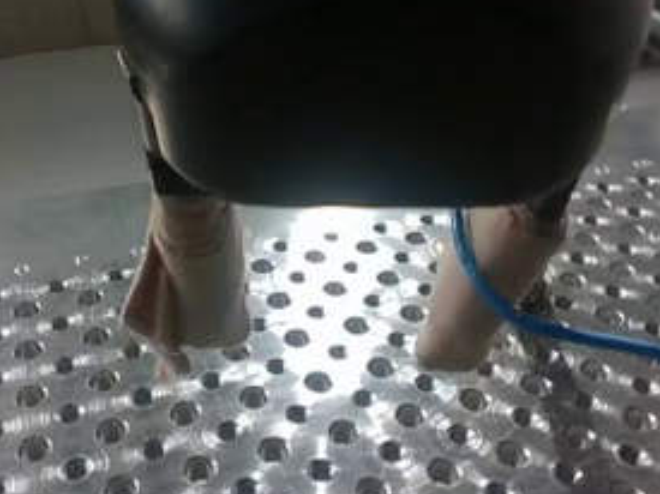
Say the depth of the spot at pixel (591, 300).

Measured from the camera, the spot at pixel (591, 300) is 24.9 centimeters away.

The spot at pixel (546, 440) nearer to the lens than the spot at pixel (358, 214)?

yes

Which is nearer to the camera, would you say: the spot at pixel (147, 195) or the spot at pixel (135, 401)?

The nearer to the camera, of the spot at pixel (147, 195) and the spot at pixel (135, 401), is the spot at pixel (135, 401).

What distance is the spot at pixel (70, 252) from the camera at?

From where the picture was taken, the spot at pixel (70, 252) is about 26.1 centimeters away.

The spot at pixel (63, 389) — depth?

Seen from the camera, the spot at pixel (63, 389) lies at a depth of 20.7 centimeters.

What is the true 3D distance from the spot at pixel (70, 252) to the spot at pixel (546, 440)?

The spot at pixel (70, 252) and the spot at pixel (546, 440) sit about 17.2 centimeters from each other.

